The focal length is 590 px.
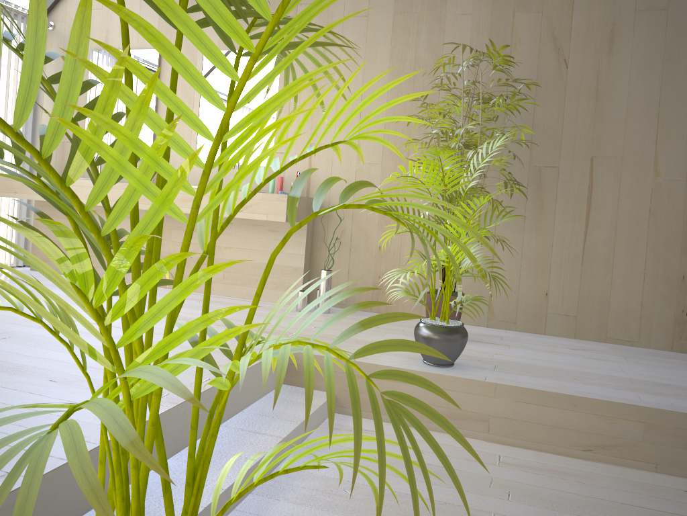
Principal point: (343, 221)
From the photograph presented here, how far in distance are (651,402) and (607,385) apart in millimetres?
241

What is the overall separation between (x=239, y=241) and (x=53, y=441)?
3.90m

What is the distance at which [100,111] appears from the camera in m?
0.54

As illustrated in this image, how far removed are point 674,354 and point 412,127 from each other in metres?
2.16

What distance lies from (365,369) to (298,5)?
9.16 ft

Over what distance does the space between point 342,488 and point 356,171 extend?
8.20ft

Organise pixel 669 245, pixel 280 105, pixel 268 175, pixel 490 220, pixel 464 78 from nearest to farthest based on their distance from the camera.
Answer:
1. pixel 280 105
2. pixel 490 220
3. pixel 669 245
4. pixel 464 78
5. pixel 268 175

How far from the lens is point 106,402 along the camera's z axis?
51 cm

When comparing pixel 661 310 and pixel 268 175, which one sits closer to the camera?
pixel 661 310

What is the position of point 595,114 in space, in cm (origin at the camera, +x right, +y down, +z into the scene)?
(160, -68, 376)

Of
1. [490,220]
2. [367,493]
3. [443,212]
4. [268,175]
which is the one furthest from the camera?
[268,175]

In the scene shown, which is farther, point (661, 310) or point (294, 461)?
point (661, 310)

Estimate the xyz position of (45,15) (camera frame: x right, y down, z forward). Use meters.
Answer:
(-0.24, -0.17, 0.48)

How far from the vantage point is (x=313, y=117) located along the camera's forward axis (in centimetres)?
432

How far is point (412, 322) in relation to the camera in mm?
3939

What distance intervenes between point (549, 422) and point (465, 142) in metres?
1.54

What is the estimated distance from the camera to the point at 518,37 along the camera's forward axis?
3899 mm

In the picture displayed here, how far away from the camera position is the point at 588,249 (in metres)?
3.77

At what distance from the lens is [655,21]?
3658 millimetres

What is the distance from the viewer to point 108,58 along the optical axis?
4823 millimetres

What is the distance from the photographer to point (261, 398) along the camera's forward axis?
269 cm

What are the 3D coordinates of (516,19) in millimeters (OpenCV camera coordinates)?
(1139, -1333, 3901)

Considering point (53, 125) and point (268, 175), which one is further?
point (268, 175)
